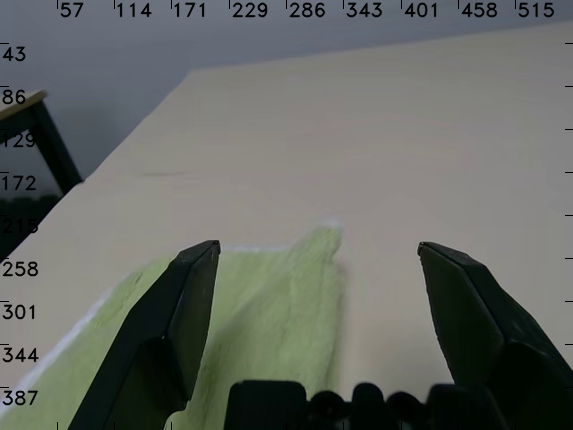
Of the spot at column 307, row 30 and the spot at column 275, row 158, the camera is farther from the spot at column 307, row 30.
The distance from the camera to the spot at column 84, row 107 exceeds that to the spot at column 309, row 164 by 89.4 centimeters.
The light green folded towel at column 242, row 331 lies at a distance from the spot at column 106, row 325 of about 7.2 centimeters.
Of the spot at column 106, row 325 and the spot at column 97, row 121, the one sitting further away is the spot at column 97, row 121.
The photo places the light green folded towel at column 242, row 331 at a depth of 15.3 centimeters.
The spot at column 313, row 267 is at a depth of 17.5 centimeters.
